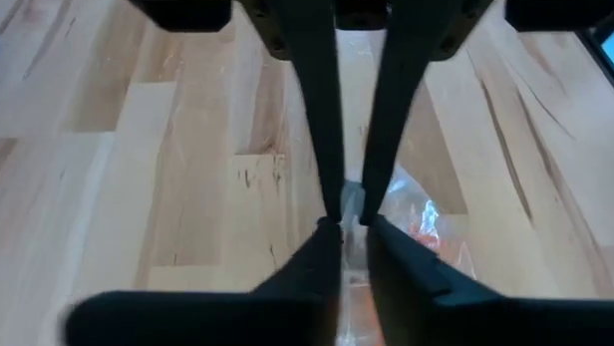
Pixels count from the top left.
Question: Distance from camera to pixel (25,232): does it exceed 100 millimeters?
Answer: Yep

Question: Pixel (324,15): more than 74 millimeters from the lens or not?
Answer: Yep

Question: Determine whether pixel (504,276) is positioned at a distance of less than 500 millimeters from the camera.
Answer: Yep

